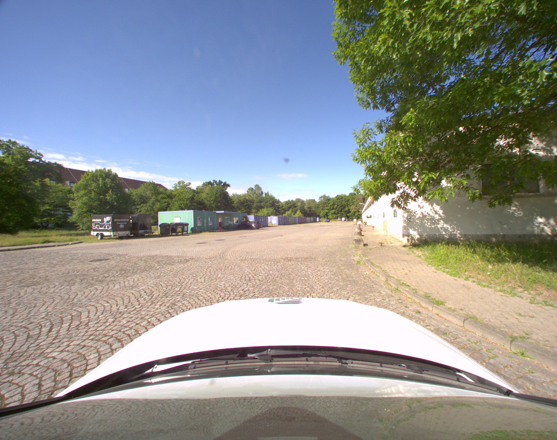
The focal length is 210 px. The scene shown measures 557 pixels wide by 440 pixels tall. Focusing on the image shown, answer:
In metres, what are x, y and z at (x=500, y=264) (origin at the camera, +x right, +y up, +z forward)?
(4.76, -0.99, 4.55)

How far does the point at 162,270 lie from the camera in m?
6.70

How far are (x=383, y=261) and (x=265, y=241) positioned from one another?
32.3 ft

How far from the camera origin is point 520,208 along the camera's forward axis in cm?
823

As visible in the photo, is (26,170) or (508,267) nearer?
(508,267)

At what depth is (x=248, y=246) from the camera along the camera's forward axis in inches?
485

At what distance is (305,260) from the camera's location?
767 centimetres

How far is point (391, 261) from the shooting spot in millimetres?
6586

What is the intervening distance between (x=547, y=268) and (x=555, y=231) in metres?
5.68

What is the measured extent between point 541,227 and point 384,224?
7.77 meters

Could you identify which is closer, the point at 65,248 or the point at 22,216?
the point at 65,248

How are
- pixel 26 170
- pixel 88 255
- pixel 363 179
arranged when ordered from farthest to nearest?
pixel 26 170 > pixel 88 255 > pixel 363 179

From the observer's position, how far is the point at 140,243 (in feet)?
53.6

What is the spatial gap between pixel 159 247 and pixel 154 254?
10.5ft

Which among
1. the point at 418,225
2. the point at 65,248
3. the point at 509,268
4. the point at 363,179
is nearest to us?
the point at 509,268

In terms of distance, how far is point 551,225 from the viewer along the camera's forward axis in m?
7.93

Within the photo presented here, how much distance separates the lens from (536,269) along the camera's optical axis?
14.1ft

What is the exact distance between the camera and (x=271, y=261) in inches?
299

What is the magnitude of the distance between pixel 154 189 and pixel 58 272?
70278 millimetres

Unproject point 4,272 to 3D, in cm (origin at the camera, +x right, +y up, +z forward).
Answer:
(-936, -180, 702)

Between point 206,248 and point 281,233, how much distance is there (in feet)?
42.7

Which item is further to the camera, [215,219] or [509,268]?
[215,219]

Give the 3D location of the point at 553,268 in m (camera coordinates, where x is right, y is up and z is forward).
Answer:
(5.61, -1.01, 4.31)
